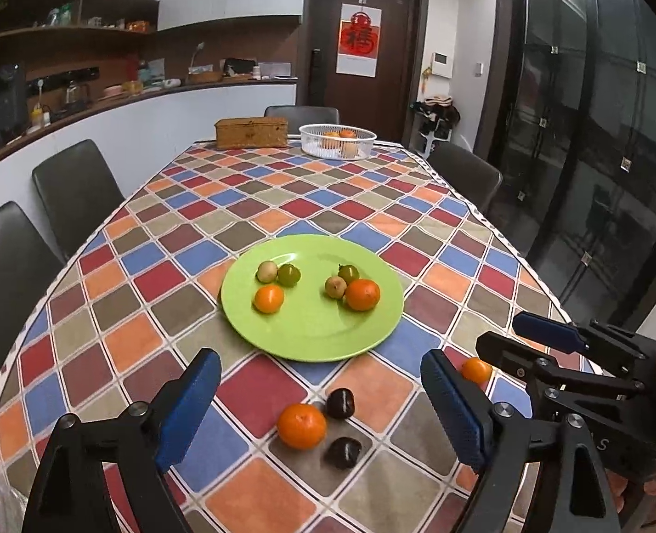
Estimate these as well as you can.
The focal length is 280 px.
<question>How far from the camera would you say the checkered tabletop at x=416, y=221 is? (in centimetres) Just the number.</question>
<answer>55.0</answer>
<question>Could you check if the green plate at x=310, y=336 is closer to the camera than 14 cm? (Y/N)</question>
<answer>N.</answer>
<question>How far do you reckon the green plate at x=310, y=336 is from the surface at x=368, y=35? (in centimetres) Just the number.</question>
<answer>250.5</answer>
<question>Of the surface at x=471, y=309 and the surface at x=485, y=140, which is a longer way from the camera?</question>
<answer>surface at x=485, y=140</answer>
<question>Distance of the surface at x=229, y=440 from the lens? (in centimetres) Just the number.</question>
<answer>19.9</answer>
